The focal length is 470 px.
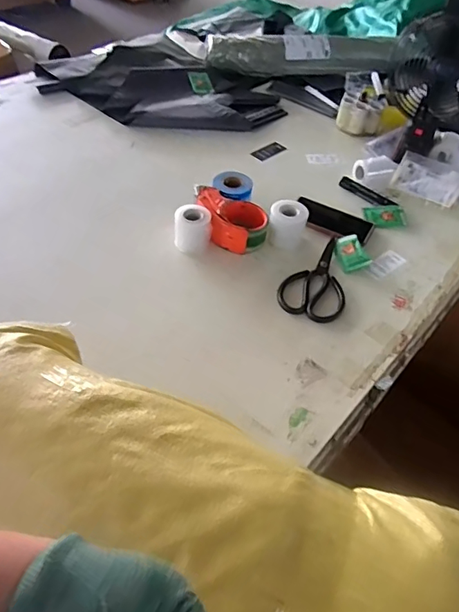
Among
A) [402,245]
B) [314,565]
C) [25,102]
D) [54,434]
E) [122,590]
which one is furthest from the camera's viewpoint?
[25,102]

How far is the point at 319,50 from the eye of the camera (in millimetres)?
1390

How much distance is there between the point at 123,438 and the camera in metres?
0.43

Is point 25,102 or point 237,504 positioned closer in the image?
point 237,504

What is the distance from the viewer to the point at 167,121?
115.7cm

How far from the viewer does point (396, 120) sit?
1.22 m

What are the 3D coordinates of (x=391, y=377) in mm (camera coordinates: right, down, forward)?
(249, 110, 724)

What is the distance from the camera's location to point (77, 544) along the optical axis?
264 millimetres

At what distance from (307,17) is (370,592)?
262.3cm

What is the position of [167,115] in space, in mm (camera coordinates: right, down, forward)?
(-153, -469, 1163)

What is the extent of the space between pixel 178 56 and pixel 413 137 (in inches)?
29.38

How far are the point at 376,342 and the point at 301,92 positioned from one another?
0.91m

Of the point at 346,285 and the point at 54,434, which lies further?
the point at 346,285

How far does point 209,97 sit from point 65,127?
377mm

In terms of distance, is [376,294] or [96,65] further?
[96,65]

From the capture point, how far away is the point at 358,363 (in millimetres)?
715

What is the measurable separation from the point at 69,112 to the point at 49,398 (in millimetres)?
931

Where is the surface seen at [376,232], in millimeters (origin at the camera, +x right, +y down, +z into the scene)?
(294, -147, 943)

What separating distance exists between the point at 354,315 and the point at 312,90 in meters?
0.86

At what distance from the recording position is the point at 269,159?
1.10m

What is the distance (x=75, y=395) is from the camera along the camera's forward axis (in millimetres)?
459

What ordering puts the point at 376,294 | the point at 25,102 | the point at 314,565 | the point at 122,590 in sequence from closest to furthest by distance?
the point at 122,590 < the point at 314,565 < the point at 376,294 < the point at 25,102

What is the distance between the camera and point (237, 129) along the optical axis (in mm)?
1163
